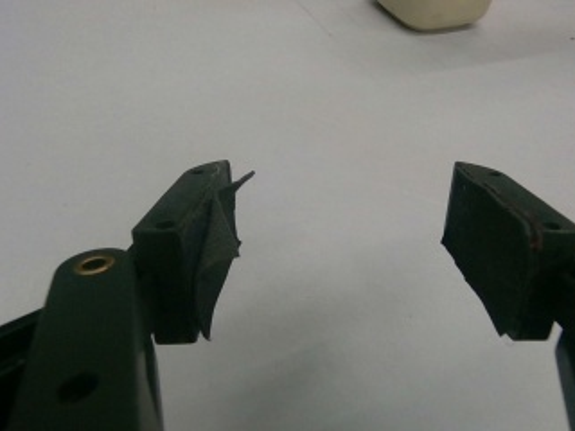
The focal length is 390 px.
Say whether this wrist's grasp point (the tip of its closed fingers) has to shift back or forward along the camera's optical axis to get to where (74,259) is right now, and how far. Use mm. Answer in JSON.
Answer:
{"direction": "back", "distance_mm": 29}

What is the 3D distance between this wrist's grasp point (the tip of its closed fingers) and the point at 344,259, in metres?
0.06

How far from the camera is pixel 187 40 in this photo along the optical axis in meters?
0.26

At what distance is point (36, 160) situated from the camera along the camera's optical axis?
0.19 m

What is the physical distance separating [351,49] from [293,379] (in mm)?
226

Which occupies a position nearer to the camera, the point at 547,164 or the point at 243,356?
the point at 243,356

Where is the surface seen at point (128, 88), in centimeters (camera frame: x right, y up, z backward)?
(-8.8, 7.1, -22.5)

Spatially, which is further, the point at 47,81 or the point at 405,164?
the point at 47,81

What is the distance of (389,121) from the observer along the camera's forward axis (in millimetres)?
219

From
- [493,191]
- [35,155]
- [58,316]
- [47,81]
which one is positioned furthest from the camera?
[47,81]

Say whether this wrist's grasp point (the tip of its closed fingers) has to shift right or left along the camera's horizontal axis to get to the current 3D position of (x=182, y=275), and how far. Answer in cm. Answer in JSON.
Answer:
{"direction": "left", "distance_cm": 3.5}

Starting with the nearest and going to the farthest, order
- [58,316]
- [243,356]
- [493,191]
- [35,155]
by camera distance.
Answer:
[58,316], [493,191], [243,356], [35,155]

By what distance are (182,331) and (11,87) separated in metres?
0.21

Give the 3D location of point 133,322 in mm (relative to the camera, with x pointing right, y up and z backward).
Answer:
(-24, -17, -62)

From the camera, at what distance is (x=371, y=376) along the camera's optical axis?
129mm

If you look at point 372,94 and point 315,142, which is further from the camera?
point 372,94

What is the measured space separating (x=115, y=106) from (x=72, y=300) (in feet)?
0.56

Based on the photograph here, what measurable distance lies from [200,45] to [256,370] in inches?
8.41

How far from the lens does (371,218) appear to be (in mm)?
172

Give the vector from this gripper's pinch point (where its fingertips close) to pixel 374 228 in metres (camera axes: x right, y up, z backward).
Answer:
(0.024, -0.010, -0.062)

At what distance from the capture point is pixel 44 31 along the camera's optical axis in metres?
0.26

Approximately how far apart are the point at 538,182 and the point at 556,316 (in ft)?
0.48

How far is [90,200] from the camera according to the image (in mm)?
172

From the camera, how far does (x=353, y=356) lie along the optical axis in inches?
5.22

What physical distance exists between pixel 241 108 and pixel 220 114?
13 mm

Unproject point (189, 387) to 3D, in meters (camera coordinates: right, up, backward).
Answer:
(-0.030, -0.054, -0.125)

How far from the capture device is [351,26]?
11.54 inches
